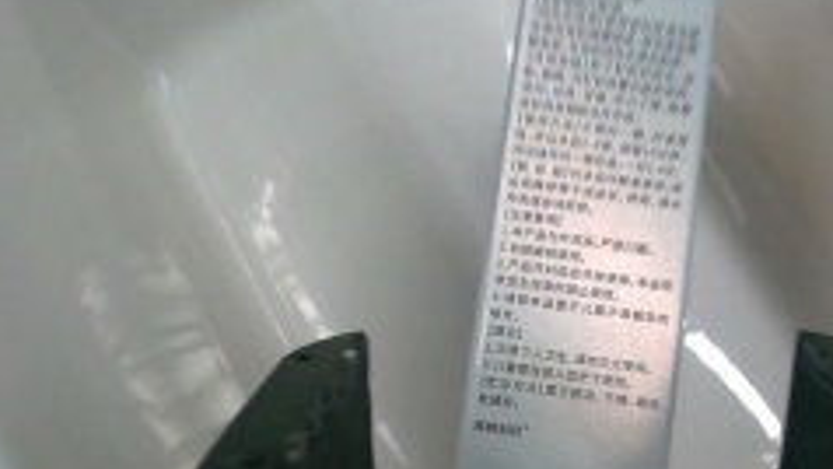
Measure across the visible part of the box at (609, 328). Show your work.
True size ≈ 3.3 cm
Opposite edges: (480, 313), (682, 337)
Size in pixels = sqrt((682 - 480)^2 + (337 - 313)^2) = 203 px
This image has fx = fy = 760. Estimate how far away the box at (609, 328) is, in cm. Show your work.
Distance = focal length * true size / size in pixels = 760 * 3.3 / 203 = 12.4 cm
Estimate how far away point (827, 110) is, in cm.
21.4
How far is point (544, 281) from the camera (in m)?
0.126
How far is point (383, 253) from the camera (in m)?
0.225
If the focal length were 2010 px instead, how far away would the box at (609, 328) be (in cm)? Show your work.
Distance = focal length * true size / size in pixels = 2010 * 3.3 / 203 = 32.7 cm
